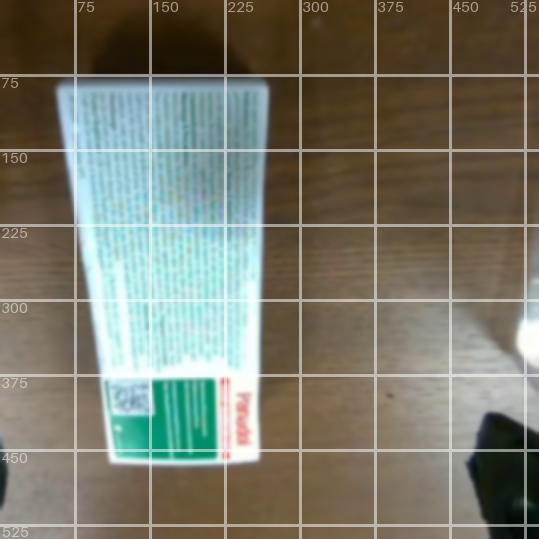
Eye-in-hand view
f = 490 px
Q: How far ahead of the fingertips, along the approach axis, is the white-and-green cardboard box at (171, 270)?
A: 51 millimetres along the approach axis.
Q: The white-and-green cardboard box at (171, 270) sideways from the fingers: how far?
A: 19 millimetres to the left or so.
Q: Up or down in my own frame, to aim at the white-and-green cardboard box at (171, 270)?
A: It's up.
